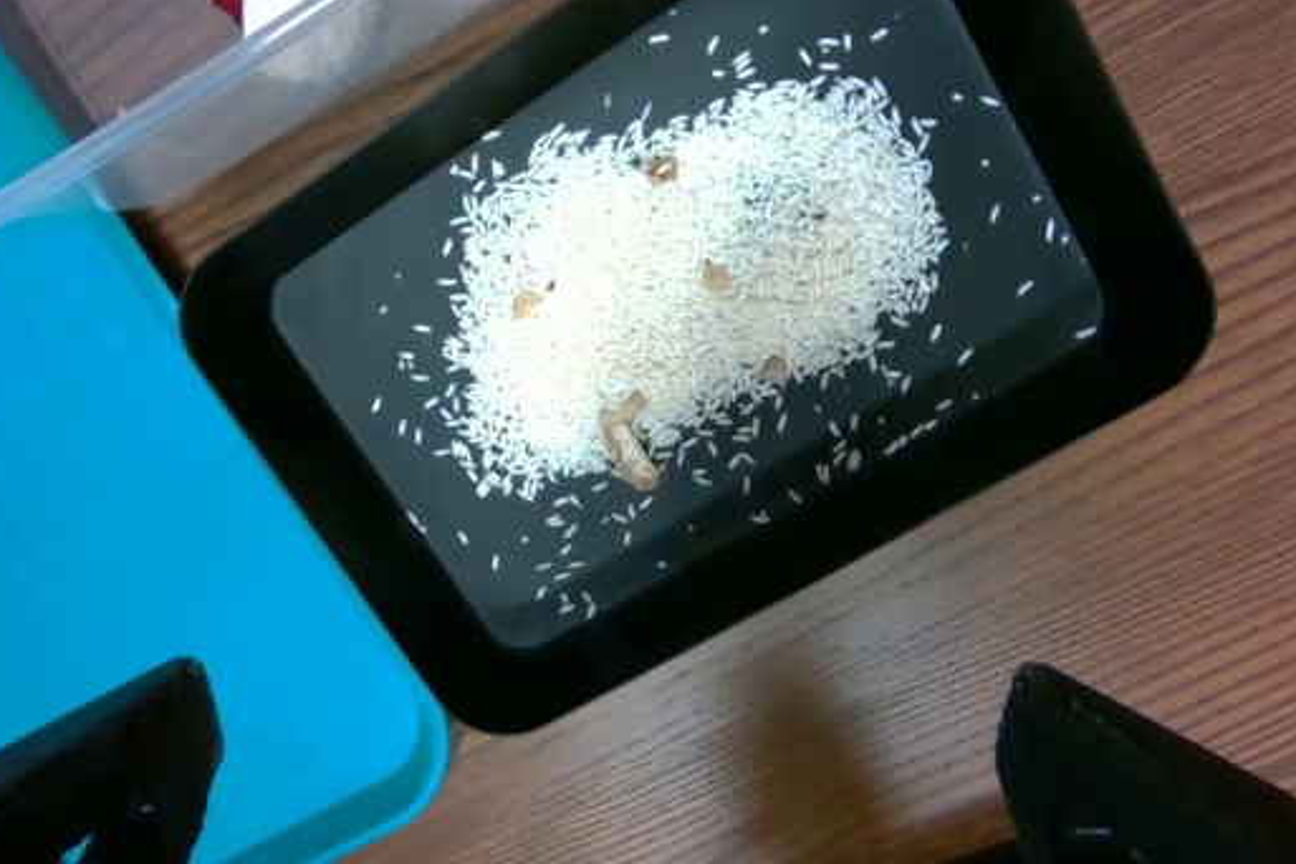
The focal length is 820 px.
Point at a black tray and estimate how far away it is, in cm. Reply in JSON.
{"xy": [514, 660], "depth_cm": 31.4}
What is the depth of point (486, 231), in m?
0.28
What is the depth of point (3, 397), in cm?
30.7
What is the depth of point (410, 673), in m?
0.32
